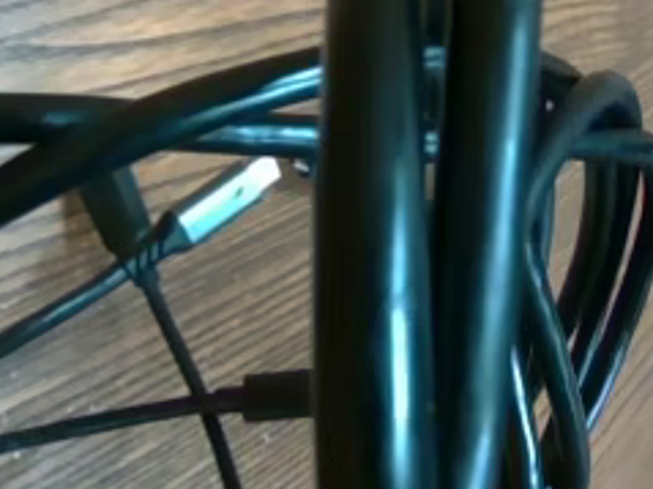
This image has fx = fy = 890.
i need the depth for the point at (468,375) -> 2.6 inches
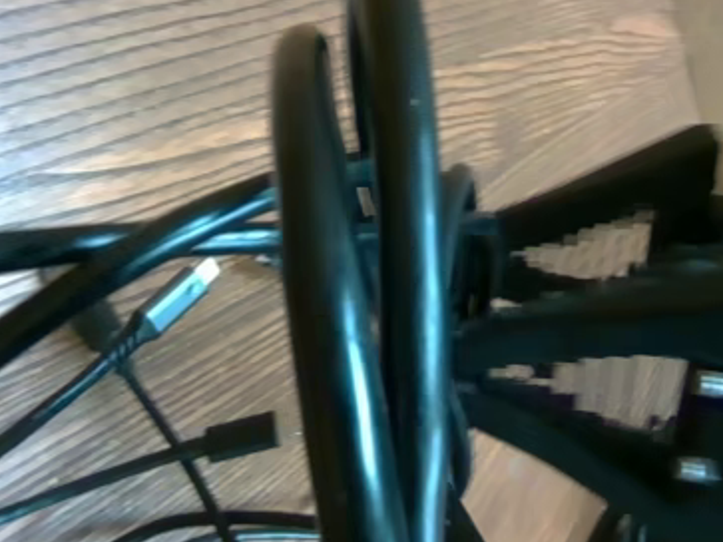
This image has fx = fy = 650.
i need the depth for the point at (473,108) -> 17.2 inches
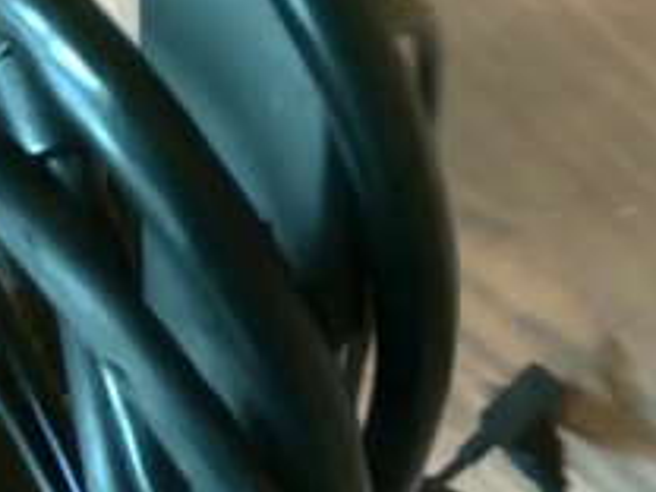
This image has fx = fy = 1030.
i need the depth for the point at (616,124) -> 12.0 inches
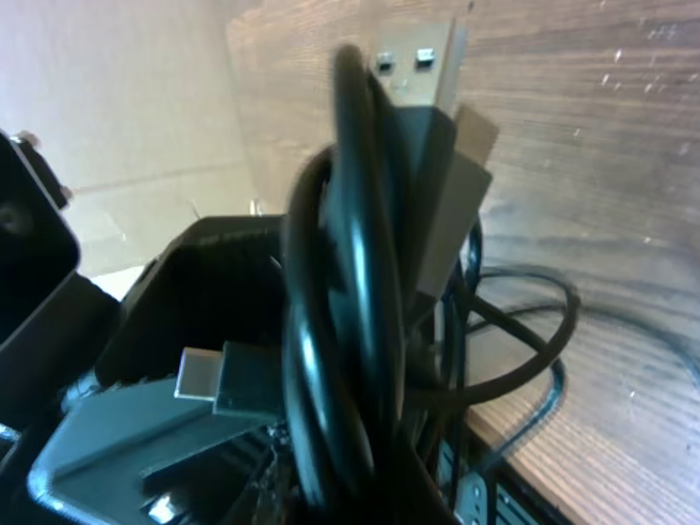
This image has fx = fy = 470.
i need the depth for the point at (636,468) -> 9.7 inches
